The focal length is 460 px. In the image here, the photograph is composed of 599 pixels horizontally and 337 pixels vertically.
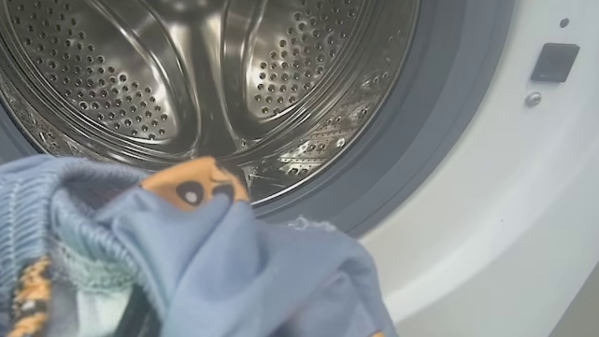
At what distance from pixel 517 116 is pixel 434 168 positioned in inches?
2.16

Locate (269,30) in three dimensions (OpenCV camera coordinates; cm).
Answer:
(-3.9, -17.5, 59.8)

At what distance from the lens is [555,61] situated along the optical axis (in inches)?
11.76

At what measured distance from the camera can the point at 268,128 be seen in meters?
0.657

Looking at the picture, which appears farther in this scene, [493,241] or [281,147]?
[281,147]

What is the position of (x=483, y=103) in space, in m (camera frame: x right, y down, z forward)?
(0.106, -0.038, 0.305)

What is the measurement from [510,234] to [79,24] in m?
0.498

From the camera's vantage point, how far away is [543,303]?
388mm

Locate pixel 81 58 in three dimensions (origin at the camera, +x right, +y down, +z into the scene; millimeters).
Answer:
(-274, -143, 547)

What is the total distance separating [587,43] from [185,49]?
1.342 ft

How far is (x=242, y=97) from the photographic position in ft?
2.051

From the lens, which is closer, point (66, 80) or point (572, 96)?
point (572, 96)

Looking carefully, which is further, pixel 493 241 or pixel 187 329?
pixel 493 241

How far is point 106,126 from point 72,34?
128 millimetres

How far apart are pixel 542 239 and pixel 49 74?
0.545 m

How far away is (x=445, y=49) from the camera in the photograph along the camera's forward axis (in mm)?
292

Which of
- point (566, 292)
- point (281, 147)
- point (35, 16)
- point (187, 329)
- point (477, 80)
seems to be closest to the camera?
point (187, 329)

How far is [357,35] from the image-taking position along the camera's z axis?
625mm

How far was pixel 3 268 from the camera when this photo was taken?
0.256 feet

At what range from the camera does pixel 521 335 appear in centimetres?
40.3

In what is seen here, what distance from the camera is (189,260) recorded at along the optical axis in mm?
73

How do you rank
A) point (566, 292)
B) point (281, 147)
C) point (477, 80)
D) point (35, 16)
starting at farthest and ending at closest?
point (281, 147)
point (35, 16)
point (566, 292)
point (477, 80)

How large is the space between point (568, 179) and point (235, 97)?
1.313 ft
